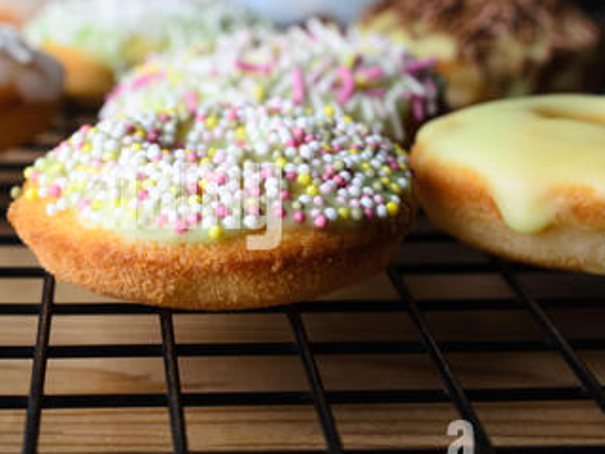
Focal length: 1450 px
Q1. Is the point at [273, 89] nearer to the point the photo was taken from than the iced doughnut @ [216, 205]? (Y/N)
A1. N.

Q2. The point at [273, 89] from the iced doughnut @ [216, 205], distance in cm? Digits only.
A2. 7.6

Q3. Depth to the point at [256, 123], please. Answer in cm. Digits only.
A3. 28.8

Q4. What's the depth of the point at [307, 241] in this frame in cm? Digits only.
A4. 25.8

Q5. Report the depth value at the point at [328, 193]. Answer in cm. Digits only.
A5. 26.5

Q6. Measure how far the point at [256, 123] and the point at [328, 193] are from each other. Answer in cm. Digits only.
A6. 2.9

